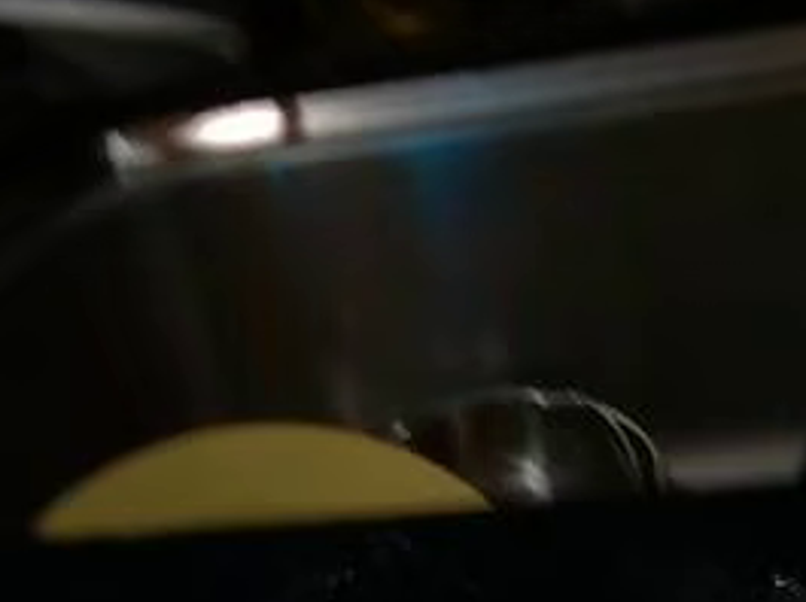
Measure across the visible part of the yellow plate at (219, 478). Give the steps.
True span ≈ 12.8 cm
Edge pixels: (68, 489), (432, 463)
Apparent span = √((432 − 68)² + (489 − 463)²) = 365 px
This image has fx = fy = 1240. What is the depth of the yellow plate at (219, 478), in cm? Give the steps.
Distance from the camera = focal length × true span / apparent span = 1240 × 12.8 / 365 = 43.5 cm
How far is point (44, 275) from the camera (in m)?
0.481
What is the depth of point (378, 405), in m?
0.557
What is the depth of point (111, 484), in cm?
43.4
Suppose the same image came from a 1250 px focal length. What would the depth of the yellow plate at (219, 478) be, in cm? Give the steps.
Distance from the camera = focal length × true span / apparent span = 1250 × 12.8 / 365 = 43.8 cm
